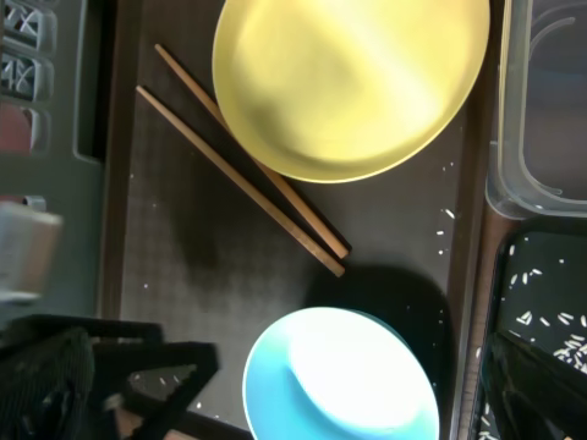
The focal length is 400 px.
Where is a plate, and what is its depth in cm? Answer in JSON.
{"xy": [344, 73], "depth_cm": 27.7}
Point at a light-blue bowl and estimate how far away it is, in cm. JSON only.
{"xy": [336, 384], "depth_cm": 27.8}
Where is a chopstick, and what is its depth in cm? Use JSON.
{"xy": [317, 251], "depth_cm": 28.1}
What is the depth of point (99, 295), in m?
0.369
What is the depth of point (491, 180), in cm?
23.9
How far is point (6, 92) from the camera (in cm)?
29.1
